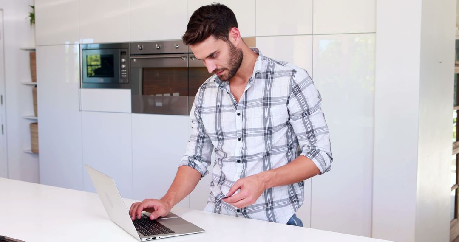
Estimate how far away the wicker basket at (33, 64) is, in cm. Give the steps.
Opposite edges: (32, 51), (33, 82)
Real size ≈ 32.0 cm
Apparent size = √((33 − 32)² + (82 − 51)²) = 31 px
Focal length ≈ 460 px
Depth = focal length × real size / apparent size = 460 × 32.0 / 31 = 474.8 cm
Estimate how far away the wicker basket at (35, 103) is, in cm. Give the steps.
Opposite edges: (34, 86), (36, 116)
Real size ≈ 30.9 cm
Apparent size = √((36 − 34)² + (116 − 86)²) = 30 px
Depth = focal length × real size / apparent size = 460 × 30.9 / 30 = 473.8 cm
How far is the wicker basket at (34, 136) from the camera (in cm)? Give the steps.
Opposite edges: (33, 122), (34, 153)
Real size ≈ 32.0 cm
Apparent size = √((34 − 33)² + (153 − 122)²) = 31 px
Depth = focal length × real size / apparent size = 460 × 32.0 / 31 = 474.8 cm
